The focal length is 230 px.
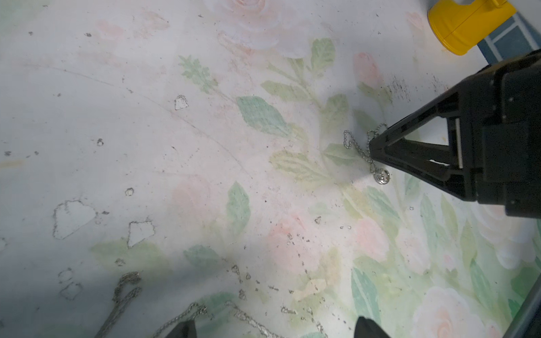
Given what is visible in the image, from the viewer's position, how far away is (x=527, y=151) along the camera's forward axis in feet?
0.332

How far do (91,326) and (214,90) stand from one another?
16.2 centimetres

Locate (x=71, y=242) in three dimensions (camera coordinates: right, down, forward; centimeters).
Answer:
(-10.9, 3.8, 12.3)

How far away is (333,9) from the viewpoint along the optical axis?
292 mm

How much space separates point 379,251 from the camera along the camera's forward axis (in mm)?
191

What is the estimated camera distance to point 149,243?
0.442 feet

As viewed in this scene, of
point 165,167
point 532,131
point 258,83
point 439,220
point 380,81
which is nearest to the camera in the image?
point 532,131

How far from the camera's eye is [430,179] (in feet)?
0.531

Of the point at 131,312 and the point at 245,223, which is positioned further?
the point at 245,223

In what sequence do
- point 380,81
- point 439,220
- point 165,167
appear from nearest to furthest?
point 165,167
point 439,220
point 380,81

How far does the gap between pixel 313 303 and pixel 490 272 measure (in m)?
0.226

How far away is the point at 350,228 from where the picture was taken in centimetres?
18.8

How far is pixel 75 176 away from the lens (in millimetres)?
135

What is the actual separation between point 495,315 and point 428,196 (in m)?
0.132

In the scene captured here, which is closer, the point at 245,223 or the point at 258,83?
the point at 245,223

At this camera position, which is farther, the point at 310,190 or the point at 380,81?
the point at 380,81

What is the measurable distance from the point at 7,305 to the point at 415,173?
0.255m

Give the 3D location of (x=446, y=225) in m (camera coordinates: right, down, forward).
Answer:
(0.189, 0.057, 0.234)

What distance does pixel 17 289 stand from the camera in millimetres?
108

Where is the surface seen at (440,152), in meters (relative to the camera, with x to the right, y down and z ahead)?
(0.126, -0.011, 0.168)

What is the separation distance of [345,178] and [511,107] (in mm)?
115

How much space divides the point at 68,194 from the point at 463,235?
0.349 metres

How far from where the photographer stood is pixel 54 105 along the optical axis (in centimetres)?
14.6
